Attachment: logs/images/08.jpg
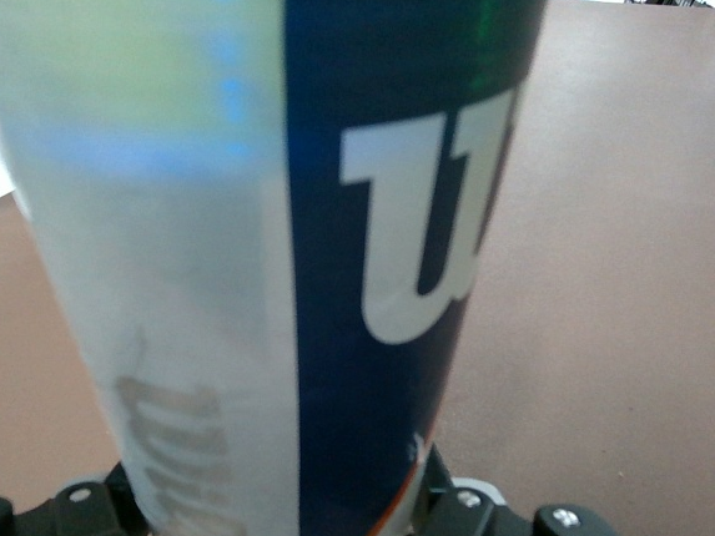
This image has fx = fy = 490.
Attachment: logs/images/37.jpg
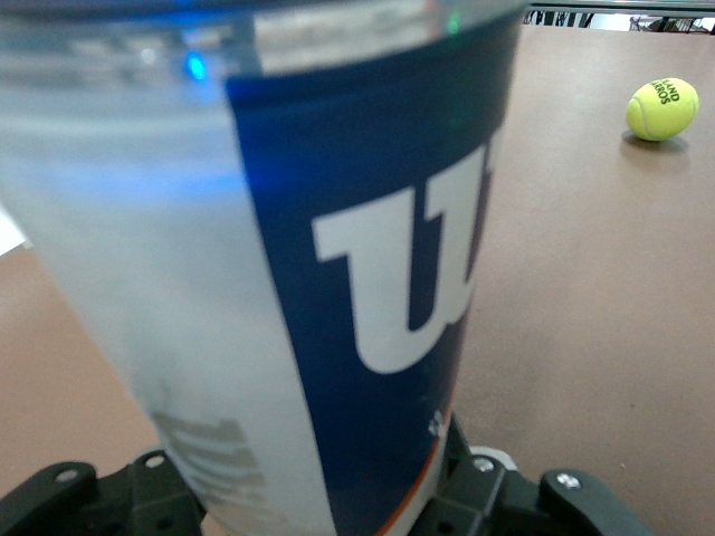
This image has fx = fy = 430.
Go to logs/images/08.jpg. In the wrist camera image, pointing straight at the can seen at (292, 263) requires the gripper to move up.
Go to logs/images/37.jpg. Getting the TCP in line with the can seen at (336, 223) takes 0.01 meters right and 0.08 meters up.
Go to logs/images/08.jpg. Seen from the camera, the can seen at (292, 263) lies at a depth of 0.06 meters.
